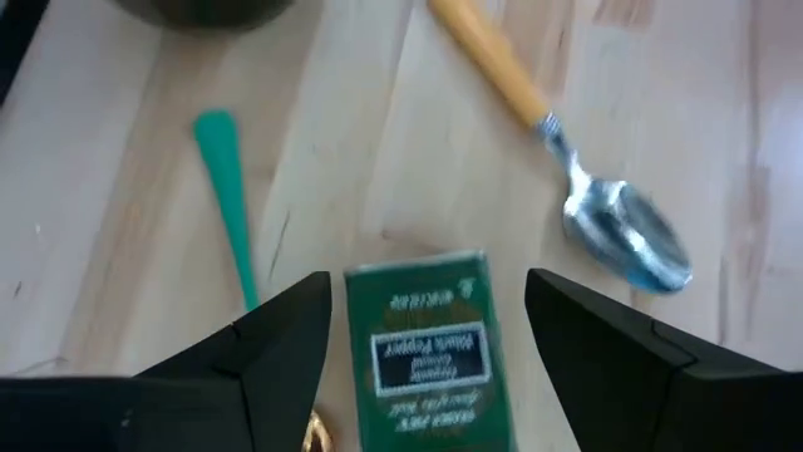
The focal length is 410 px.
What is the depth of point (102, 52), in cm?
20.8
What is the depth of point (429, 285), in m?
0.16
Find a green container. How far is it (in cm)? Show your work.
Position in the image: (433, 403)
Endpoints: (354, 367), (500, 349)
Apparent size = √((500 - 354)² + (367 - 349)²) = 147 px
Physical size ≈ 5.5 cm
Depth = focal length · physical size / apparent size = 410 · 5.5 / 147 = 15.3 cm
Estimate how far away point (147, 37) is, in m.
0.21
